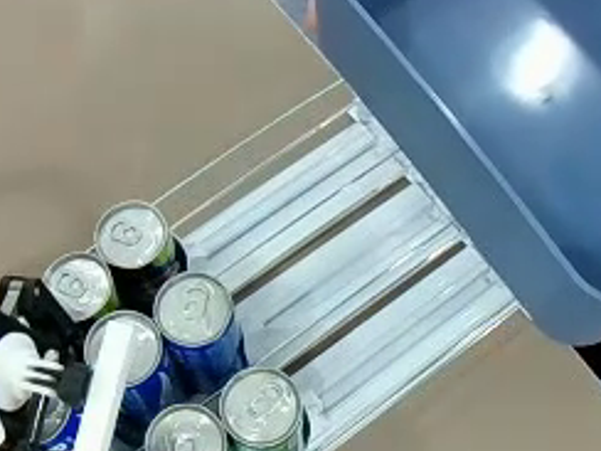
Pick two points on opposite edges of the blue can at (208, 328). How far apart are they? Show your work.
Physical size: about 4.7 cm
Edges: (169, 346), (234, 317)
Apparent size = sqrt((234 - 169)^2 + (346 - 317)^2) = 71 px
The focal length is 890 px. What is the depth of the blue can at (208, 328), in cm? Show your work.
Distance from the camera = focal length * physical size / apparent size = 890 * 4.7 / 71 = 58.9 cm
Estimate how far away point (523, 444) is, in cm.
69.1
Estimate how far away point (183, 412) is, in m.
0.54
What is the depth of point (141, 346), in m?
0.55
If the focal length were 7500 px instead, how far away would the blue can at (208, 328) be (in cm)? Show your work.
Distance from the camera = focal length * physical size / apparent size = 7500 * 4.7 / 71 = 496.5 cm
